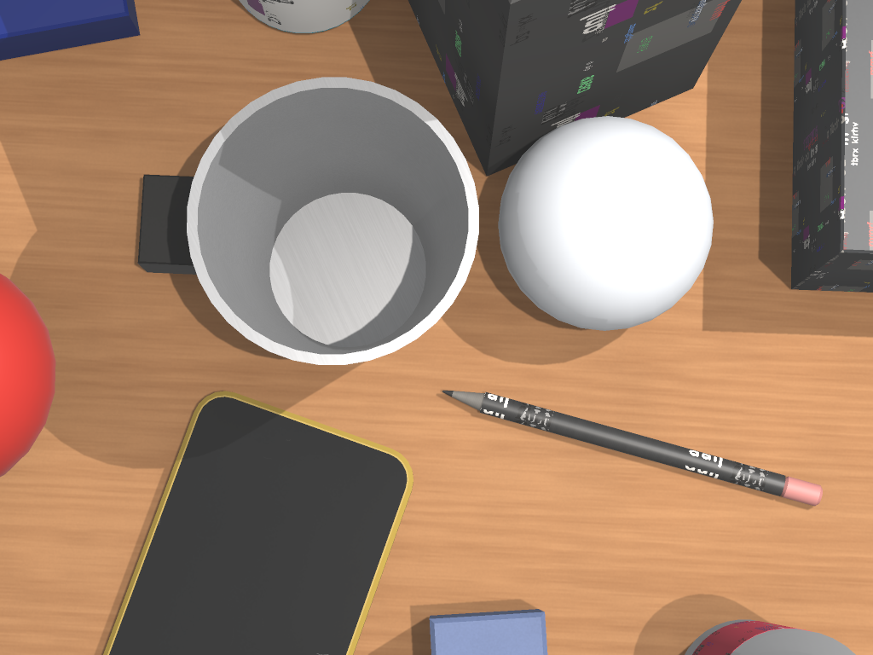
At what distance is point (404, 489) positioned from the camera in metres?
0.58

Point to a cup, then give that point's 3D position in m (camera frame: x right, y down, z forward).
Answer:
[332, 221], at (-0.034, -0.035, 0.597)

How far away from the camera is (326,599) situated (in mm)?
577

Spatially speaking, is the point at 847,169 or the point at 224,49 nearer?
the point at 847,169

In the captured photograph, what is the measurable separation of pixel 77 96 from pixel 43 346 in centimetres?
9.8

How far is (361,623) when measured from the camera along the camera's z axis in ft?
1.89

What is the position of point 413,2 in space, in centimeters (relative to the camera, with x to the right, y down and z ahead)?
(-0.8, -10.7, 59.8)

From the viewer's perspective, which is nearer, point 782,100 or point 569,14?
point 569,14

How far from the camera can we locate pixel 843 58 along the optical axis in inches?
20.93

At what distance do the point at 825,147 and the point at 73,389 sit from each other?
25.2cm

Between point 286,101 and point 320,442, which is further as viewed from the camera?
point 320,442

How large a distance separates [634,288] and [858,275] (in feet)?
0.25

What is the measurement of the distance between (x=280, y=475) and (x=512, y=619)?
9.0 centimetres

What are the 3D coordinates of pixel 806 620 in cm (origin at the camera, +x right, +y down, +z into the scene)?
(11.9, 9.4, 58.5)

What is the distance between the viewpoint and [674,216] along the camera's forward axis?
1.768ft

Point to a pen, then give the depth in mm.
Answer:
(641, 446), 584 mm

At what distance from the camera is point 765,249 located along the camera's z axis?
23.61 inches

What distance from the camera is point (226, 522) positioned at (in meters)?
0.58

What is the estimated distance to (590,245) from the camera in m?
0.54
